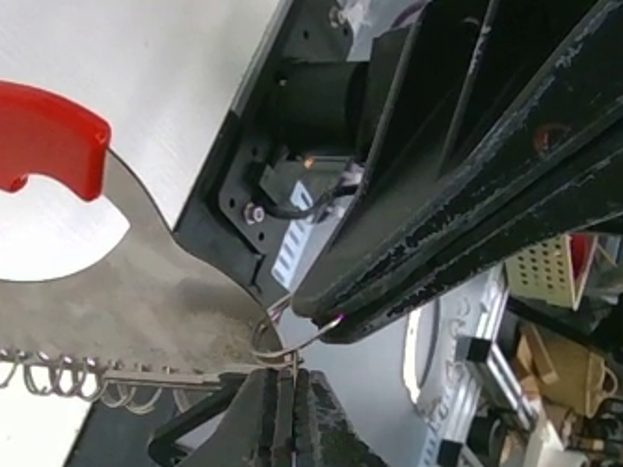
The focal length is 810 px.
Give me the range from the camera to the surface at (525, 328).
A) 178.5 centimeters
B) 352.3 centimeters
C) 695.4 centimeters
B
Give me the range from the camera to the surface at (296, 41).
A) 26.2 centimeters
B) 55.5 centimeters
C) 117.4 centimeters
B
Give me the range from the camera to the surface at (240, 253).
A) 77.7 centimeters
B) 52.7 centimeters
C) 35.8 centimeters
B
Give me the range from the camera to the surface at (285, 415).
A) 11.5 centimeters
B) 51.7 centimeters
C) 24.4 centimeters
A
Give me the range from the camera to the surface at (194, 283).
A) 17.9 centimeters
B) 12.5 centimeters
A
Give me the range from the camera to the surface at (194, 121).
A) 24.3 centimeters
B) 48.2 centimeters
B
